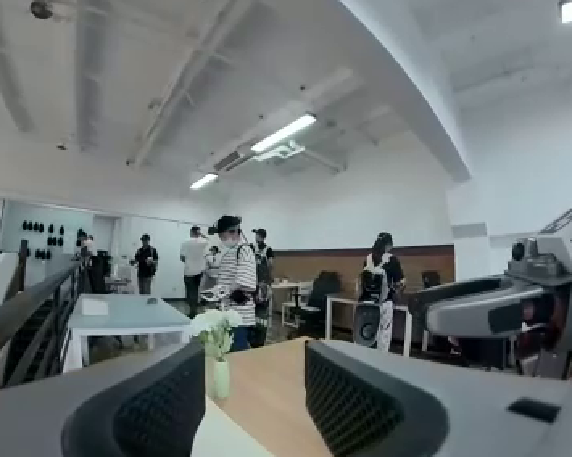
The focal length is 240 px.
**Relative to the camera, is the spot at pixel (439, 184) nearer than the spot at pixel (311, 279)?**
Yes.

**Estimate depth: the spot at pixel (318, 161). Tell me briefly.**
389 cm.

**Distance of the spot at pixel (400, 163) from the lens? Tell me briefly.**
351 cm, roughly.

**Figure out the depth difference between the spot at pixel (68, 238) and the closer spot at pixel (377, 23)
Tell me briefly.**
Roughly 369 cm.

